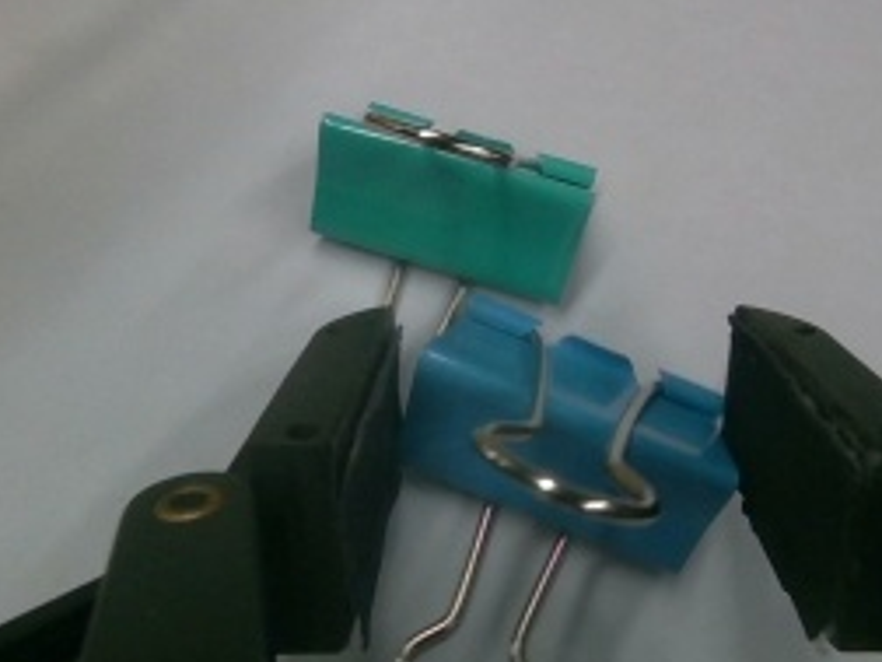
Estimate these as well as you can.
I'm curious, is the green binder clip at pixel [432, 194] narrower than 0.41 in? Reply YES or NO. -> NO
Which direction in the image, down or up, should the blue clip at pixel [491, 380] be moved toward the green binder clip at pixel [432, 194]? -> Up
